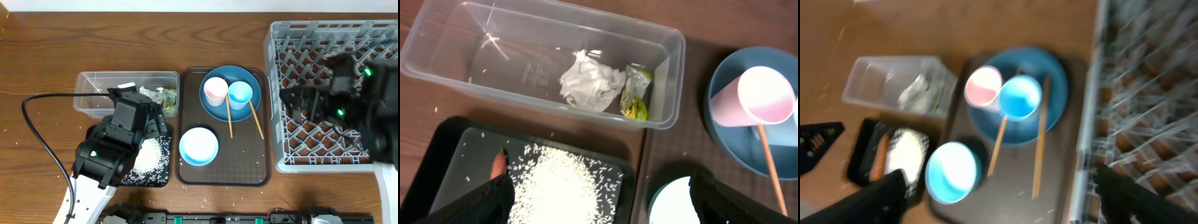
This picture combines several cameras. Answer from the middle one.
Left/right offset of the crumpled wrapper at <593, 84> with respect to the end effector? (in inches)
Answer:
left 0.4 inches
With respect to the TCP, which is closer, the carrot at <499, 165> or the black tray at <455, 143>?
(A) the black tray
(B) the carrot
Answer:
B
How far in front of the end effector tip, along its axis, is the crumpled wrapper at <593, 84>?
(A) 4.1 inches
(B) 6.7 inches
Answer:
B
